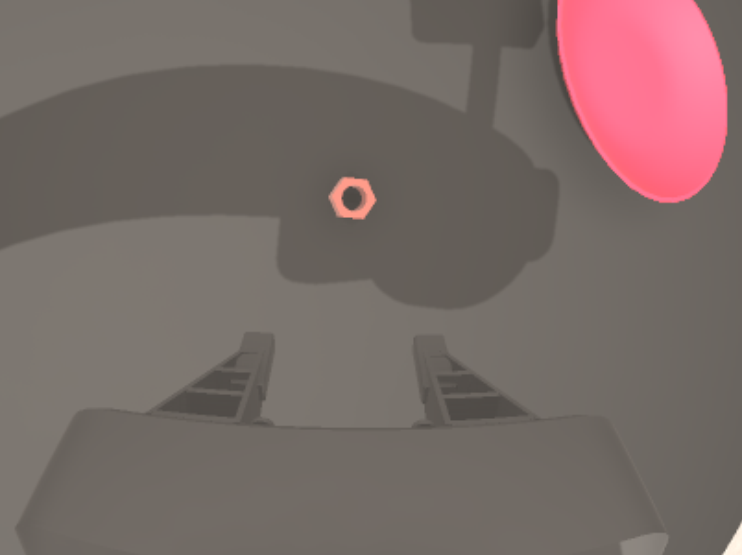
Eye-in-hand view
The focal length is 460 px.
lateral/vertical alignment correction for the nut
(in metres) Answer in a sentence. You point straight at the nut after moving 0.008 metres to the right and 0.015 metres up.
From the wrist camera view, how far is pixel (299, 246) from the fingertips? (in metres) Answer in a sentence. Measured from the fingertips, pixel (299, 246) is 0.093 metres away.
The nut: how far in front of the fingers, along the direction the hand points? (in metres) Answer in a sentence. The nut lies ahead of the gripper tips, along the gripper axis, by 0.100 metres.
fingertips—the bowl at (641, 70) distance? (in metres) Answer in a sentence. The distance from the fingertips to the bowl is 0.287 metres.
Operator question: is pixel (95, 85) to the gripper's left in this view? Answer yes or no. yes
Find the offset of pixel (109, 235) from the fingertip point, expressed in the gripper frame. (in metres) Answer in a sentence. My fingers reach pixel (109, 235) once I move 0.117 metres to the left, 0.003 metres up and 0.073 metres forward.
